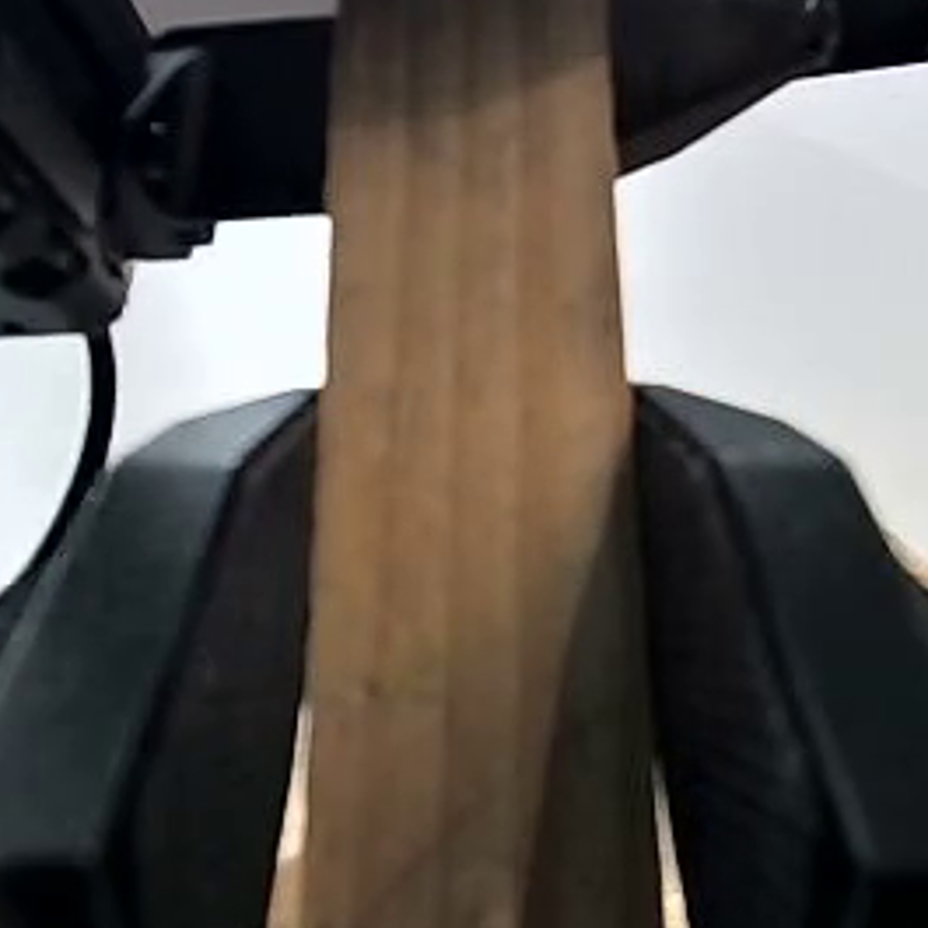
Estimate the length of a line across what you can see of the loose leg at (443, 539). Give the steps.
Real size ≈ 2.8 cm
Edge pixels: (311, 547), (637, 529)
Apparent size = √((637 - 311)² + (547 - 529)²) = 326 px
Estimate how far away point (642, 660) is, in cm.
8.6
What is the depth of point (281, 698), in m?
0.082
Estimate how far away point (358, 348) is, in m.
0.097
